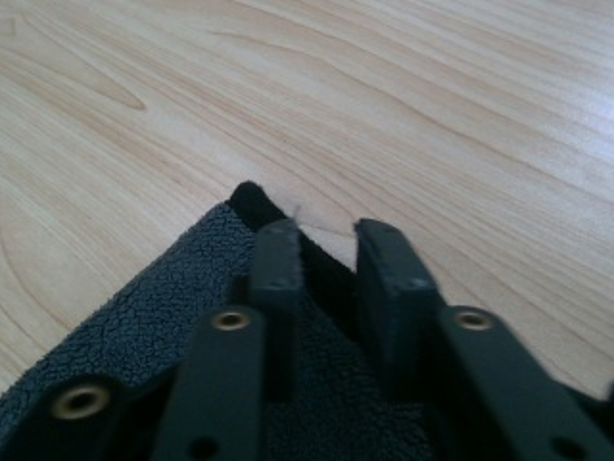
Question: So how far away from us is the cloth seen at 204,260 in this picture in millimeters? Reply in plain English.
Answer: 99 mm or so.

Question: Is the gap between the camera and the bare worktop seen at 423,106 smaller than 260 mm? True or false?
Answer: true

Question: If I'm looking through this camera, how far away is pixel 590,435 in millimeters? Reply in plain English.
Answer: I'd say 48 mm.

Question: Out of pixel 321,194 and pixel 73,104, which one is the farther away? Reply in plain English.
Answer: Pixel 73,104, I'd say.

Question: Distance of pixel 141,93 from the lens in millimeters? Reply in plain English.
Answer: Somewhere near 163 mm.

Question: Depth of pixel 212,108 from the viewer in millimeters? Reply in plain English.
Answer: Maybe 155 mm.

Question: What's the distance from my viewpoint to pixel 321,116 in millimeters? Reply in plain English.
Answer: The camera is 148 mm from pixel 321,116.

